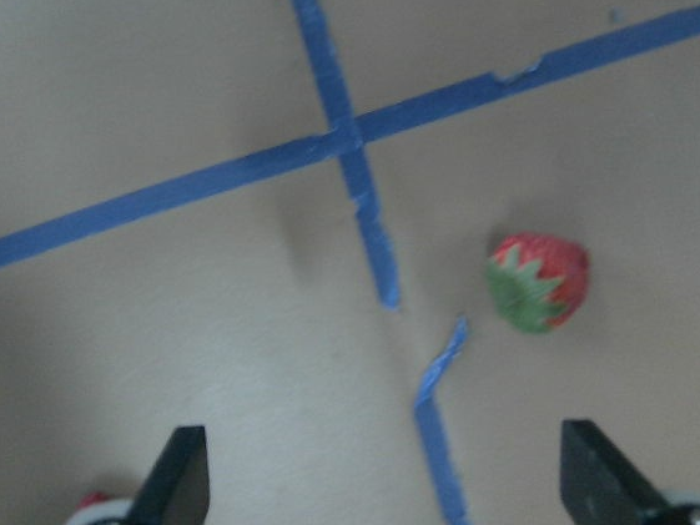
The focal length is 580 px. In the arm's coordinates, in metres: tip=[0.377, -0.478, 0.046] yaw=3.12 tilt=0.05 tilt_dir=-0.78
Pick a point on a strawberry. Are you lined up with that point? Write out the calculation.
Strawberry: at (538, 272)
Spot straight below the gripper: (376, 375)
Gap right in the picture ≈ 0.049 m
Gap up in the picture ≈ 0.042 m
Picture right, in the arm's axes = (cos(yaw), sin(yaw)) = (cos(3.12), sin(3.12)) = (-1.000, 0.022)
Picture up, in the arm's axes = (-sin(yaw), cos(yaw)) = (-0.022, -1.000)
Move = gap right · picture right + gap up · picture up = 0.049 · (-1.000, 0.022) + 0.042 · (-0.022, -1.000) = (-0.050, -0.041) m
New position = tip + move = (0.377, -0.478) + (-0.050, -0.041) = (0.327, -0.519) m
Length of the move = √((-0.050)² + (-0.041)²) = 0.065 m
Lined up (within 0.02 m)? 0.065 ≥ 0.02, so no
